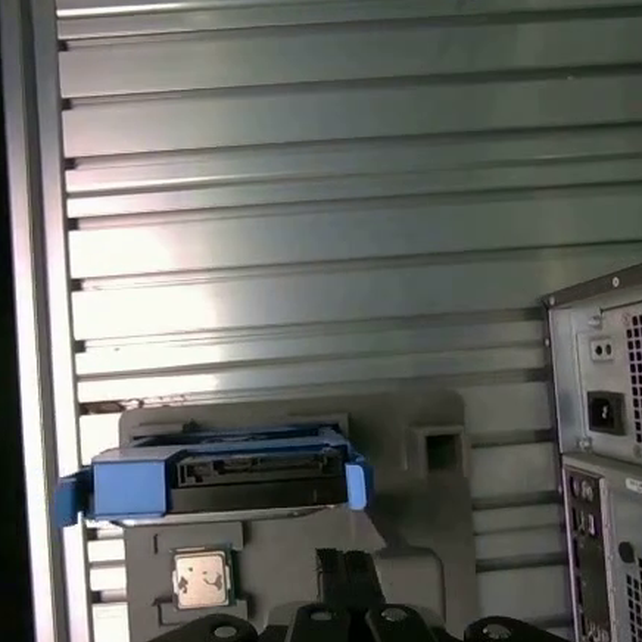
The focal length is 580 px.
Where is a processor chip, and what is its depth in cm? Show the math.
Position in the image: (202, 572)
Endpoints: (172, 581), (230, 576)
Size in pixels = sqrt((230 - 172)**2 + (581 - 576)**2) = 58 px
True size ~ 3.4 cm
Depth = focal length * true size / size in pixels = 580 * 3.4 / 58 = 34.0 cm
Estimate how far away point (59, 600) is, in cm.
36.8
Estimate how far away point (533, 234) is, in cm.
38.3
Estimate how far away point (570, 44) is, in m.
0.39
